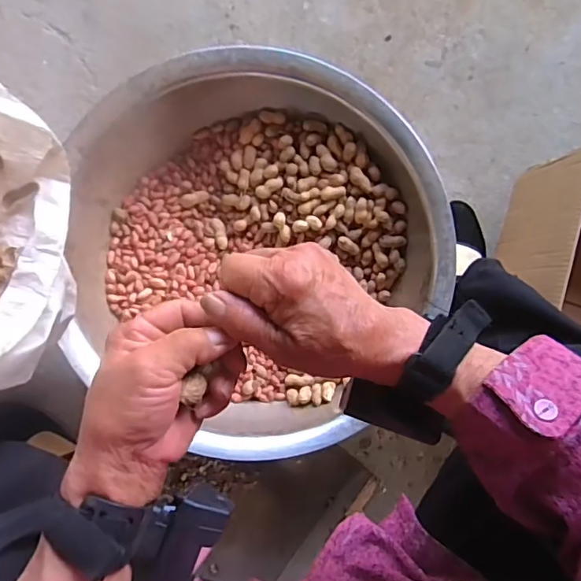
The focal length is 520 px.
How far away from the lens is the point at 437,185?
586 millimetres

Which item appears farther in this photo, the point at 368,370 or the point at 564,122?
the point at 564,122

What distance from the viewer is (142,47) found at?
2.353 feet

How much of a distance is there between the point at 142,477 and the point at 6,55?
63.5 cm

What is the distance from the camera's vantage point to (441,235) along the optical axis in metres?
0.59

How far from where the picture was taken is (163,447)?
0.958ft

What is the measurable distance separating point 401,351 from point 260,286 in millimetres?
88

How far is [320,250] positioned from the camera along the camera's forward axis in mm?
310

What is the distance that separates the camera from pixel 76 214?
58.4 centimetres

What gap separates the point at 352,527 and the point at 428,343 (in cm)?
22.9

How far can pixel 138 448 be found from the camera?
0.921ft

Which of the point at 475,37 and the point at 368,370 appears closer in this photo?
the point at 368,370

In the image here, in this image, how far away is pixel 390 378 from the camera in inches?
11.62

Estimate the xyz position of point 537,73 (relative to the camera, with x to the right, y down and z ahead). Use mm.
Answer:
(350, -305, 735)

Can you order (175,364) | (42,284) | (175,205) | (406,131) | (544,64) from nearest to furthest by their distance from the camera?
(175,364) < (42,284) < (406,131) < (175,205) < (544,64)

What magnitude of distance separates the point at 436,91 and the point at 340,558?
0.61 meters

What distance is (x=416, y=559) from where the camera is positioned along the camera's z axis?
0.41 m

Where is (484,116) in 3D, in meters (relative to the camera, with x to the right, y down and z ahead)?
(0.274, -0.243, 0.733)

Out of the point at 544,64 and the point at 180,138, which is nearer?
the point at 180,138

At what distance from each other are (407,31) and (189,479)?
0.67 meters

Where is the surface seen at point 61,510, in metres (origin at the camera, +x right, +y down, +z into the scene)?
(-0.119, 0.115, 0.272)

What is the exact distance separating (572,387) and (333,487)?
0.44 m

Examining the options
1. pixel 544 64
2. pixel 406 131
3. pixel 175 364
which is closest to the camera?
pixel 175 364
